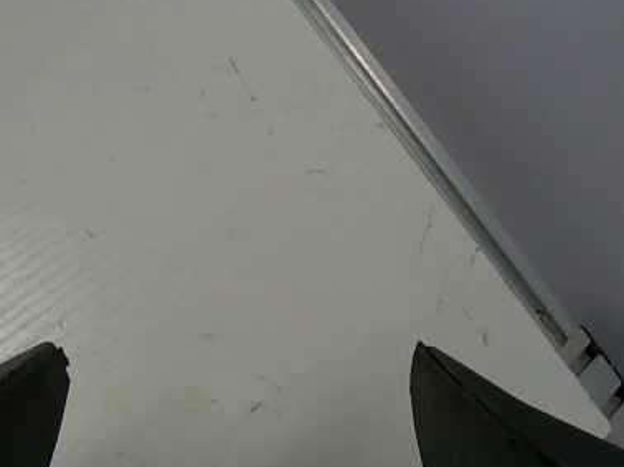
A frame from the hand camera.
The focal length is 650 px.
For the log: distance between the spot at pixel (x=330, y=205) and the spot at pixel (x=345, y=391)? Answer in centimeters. Reply in plain English.
The distance is about 9.0 centimetres.
Need to know if the spot at pixel (x=337, y=383) is further from the camera than the spot at pixel (x=562, y=122). True or false?
False.
Please tell me the depth of the spot at pixel (x=269, y=207) as seen from the camera. Answer in centimeters. Reply in plain English.
Around 30.6 centimetres.
Can you tell me which is farther away, the spot at pixel (x=127, y=228) or the spot at pixel (x=330, y=205)? Reply in plain English.
The spot at pixel (x=330, y=205) sits farther back.
How far is the spot at pixel (x=326, y=345) away from the spot at pixel (x=562, y=122)? Answer in centimeters. Reply in plain English.
roughly 16.7 centimetres
Camera distance of the spot at pixel (x=345, y=391)? Answer in centimeters. Reply in plain English.
I'd say 29.1 centimetres.
